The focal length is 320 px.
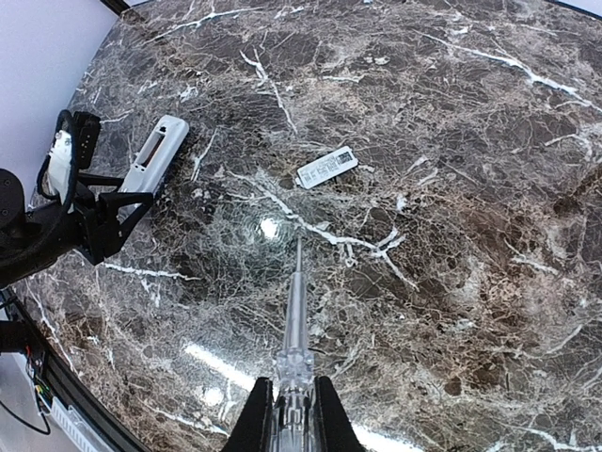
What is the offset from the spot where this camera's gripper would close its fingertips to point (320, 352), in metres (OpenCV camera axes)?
(0.025, 0.061, 0.182)

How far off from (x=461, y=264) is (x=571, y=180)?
141 millimetres

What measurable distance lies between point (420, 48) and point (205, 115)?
0.273 meters

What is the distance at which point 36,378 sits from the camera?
428 mm

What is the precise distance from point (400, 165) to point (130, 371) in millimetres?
397

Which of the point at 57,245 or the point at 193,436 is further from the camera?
the point at 193,436

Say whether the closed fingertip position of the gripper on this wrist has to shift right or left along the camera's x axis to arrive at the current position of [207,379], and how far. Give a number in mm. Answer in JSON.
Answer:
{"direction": "left", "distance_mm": 91}

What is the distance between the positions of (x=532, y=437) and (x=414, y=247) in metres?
0.214

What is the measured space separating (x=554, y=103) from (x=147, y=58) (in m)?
0.600

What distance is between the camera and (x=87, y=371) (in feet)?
1.244

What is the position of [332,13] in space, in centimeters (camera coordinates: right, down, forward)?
(5.2, -27.5, 35.3)

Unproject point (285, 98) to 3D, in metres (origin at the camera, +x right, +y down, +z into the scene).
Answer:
(-0.008, -0.146, 0.347)

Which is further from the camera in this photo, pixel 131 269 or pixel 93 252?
pixel 131 269

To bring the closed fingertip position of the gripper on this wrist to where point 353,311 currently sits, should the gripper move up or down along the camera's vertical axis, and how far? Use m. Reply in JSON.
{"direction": "down", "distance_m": 0.022}

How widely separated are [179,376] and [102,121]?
0.443 metres

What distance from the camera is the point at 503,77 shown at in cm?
26.1

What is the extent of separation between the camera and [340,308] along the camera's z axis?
27.8 centimetres

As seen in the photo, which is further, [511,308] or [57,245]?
[57,245]

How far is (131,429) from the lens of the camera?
332 mm

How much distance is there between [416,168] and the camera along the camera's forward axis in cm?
27.9

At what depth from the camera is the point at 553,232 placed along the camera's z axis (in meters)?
0.220

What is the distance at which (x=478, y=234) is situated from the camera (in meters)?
0.247

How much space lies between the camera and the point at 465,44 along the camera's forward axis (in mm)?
282

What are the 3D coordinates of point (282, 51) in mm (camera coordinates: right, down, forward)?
(-12, -220, 365)

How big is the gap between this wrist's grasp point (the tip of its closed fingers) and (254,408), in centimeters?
2.4

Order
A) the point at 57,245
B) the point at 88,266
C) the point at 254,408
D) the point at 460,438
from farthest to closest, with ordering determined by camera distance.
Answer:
1. the point at 88,266
2. the point at 57,245
3. the point at 460,438
4. the point at 254,408

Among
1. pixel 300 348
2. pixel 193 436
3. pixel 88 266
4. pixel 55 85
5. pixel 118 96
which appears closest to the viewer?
pixel 300 348
